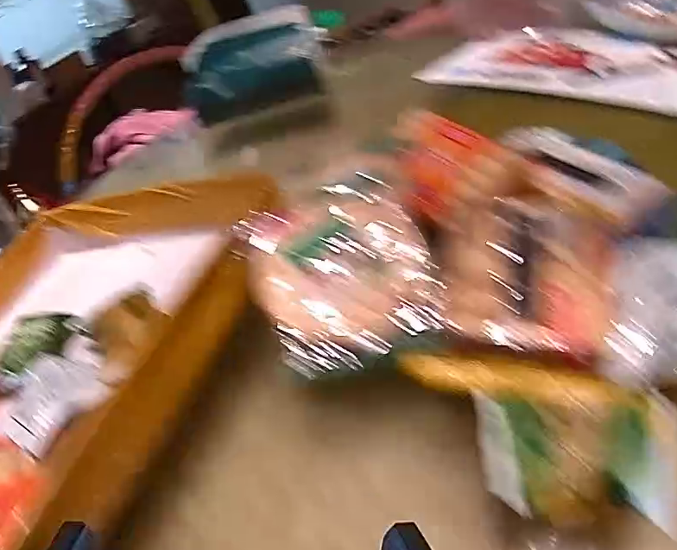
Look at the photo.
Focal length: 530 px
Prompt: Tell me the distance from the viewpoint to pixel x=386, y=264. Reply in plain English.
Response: The distance from the camera to pixel x=386, y=264 is 22.0cm.

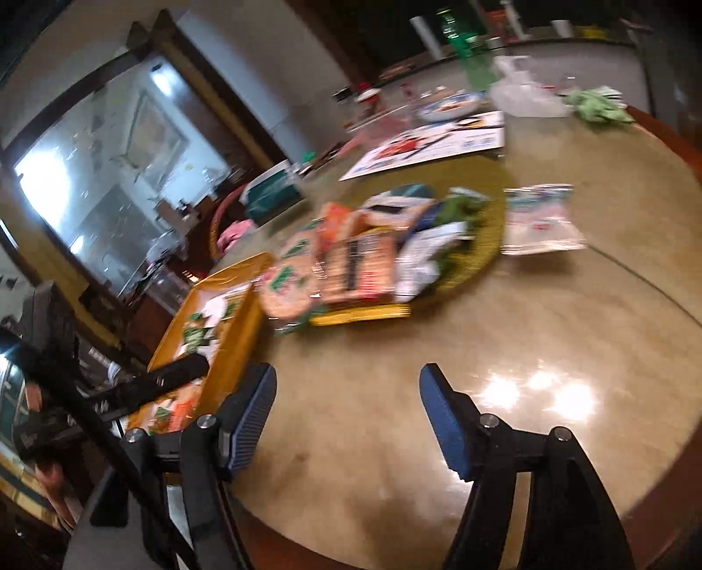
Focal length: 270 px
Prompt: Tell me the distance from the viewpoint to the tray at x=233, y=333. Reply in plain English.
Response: The distance from the camera to the tray at x=233, y=333 is 26.9cm.

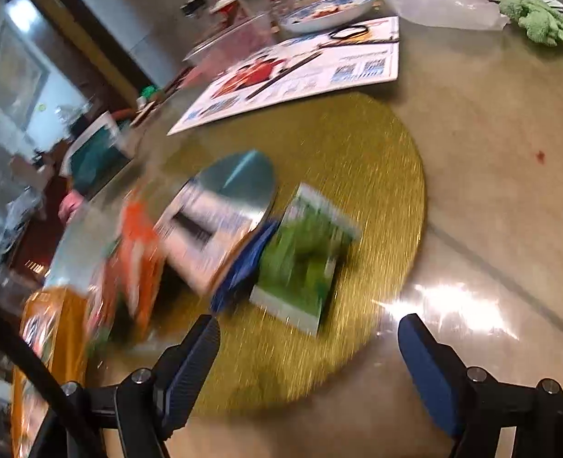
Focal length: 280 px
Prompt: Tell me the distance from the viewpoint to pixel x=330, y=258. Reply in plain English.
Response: The distance from the camera to pixel x=330, y=258 is 13.5cm.

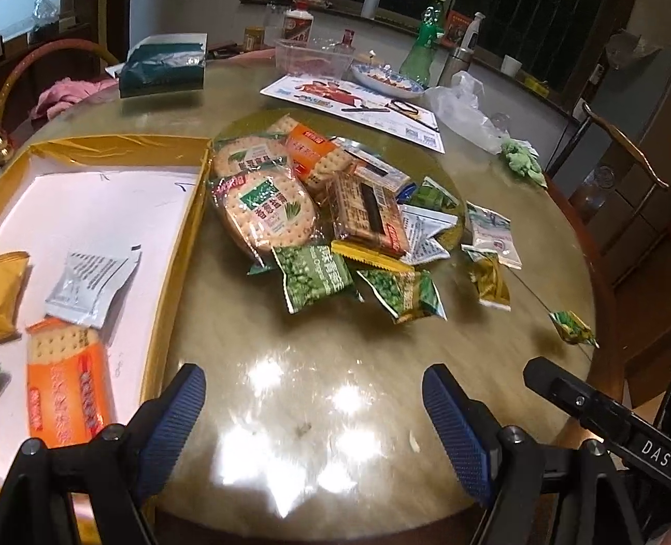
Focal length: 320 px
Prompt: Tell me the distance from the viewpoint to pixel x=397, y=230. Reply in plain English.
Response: The distance from the camera to pixel x=397, y=230 is 26.6cm.

